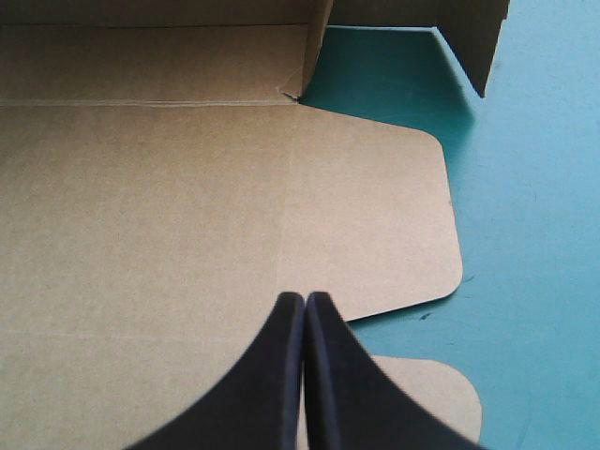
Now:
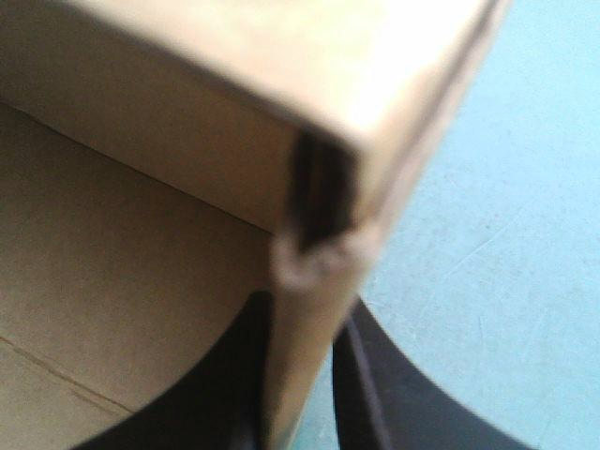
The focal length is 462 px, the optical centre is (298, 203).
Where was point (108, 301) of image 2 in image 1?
[135, 86]
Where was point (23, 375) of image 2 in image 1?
[97, 122]
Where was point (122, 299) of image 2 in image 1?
[143, 84]
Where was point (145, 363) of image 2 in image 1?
[165, 104]
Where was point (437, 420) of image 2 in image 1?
on the gripper
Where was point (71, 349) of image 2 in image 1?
[121, 107]
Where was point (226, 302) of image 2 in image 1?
[205, 73]
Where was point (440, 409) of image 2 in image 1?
on the gripper
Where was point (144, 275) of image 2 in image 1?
[153, 72]
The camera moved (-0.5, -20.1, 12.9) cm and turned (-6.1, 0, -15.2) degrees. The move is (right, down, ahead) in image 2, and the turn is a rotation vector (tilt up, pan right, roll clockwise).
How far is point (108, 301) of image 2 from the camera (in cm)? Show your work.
Match in image 1: (135, 86)
Lens distortion: small
Without the rotation = (135, 86) rotated by (6.1, 0, 15.2) degrees = (173, -8)
Parallax in y = -8 − 301 = -309 px
Pixels from centre = -8 − 203 = -211 px
Depth = (focal length × move down − pixels from centre × move ahead) / parallax = (462 × (-20.1) − (-211) × 12.9) / (-309) = (-9286.2 − (-2721.9)) / (-309) = -6564.3 / (-309) = 21.2 cm
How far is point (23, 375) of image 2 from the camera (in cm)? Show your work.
Match in image 1: (97, 122)
Lens distortion: small
Without the rotation = (97, 122) rotated by (6.1, 0, 15.2) degrees = (127, 19)
Parallax in y = 19 − 375 = -356 px
Pixels from centre = 19 − 203 = -184 px
Depth = (focal length × move down − pixels from centre × move ahead) / parallax = (462 × (-20.1) − (-184) × 12.9) / (-356) = (-9286.2 − (-2373.6)) / (-356) = -6912.6 / (-356) = 19.4 cm
